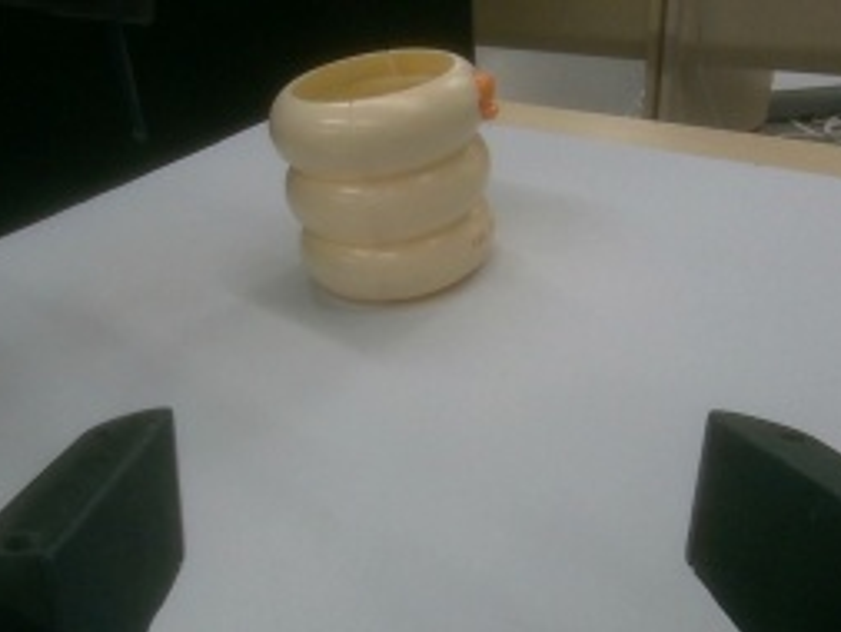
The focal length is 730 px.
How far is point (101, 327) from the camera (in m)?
0.394
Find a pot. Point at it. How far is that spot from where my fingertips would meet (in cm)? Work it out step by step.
Where the fingertips would meet: at (424, 441), depth ≈ 11.2 cm
Pot: at (387, 177), depth ≈ 32.2 cm
Ahead = object depth − fingertip depth = 32.2 − 11.2 = 21.0 cm
Right of the fingertips ≈ 0.0 cm
Down from the fingertips ≈ -10.5 cm
Straight-line distance = √(ahead² + right² + down²) = √(21.0² + 0.0² + (-10.5)²) = 23.5 cm
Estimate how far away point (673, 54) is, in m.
1.605
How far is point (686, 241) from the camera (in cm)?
36.8
